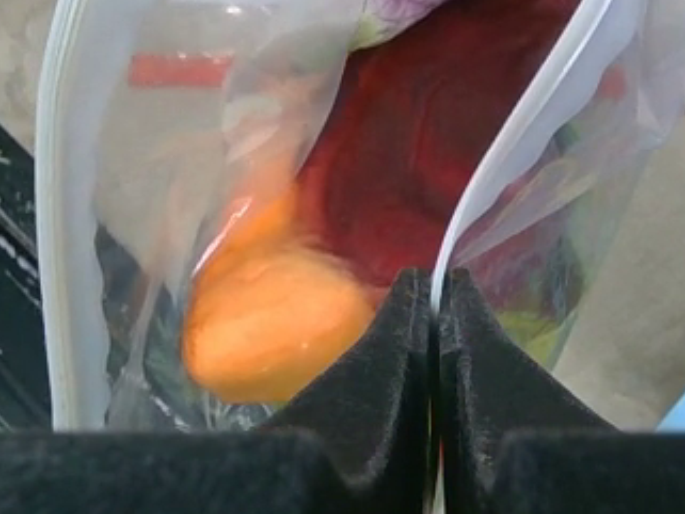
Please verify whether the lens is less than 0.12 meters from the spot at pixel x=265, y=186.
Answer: No
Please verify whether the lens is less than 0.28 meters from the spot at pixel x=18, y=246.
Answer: No
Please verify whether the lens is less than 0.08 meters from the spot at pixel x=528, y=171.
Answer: No
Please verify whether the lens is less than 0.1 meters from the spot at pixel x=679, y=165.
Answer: No
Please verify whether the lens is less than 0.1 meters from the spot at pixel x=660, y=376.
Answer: No
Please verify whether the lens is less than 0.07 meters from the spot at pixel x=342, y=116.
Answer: No
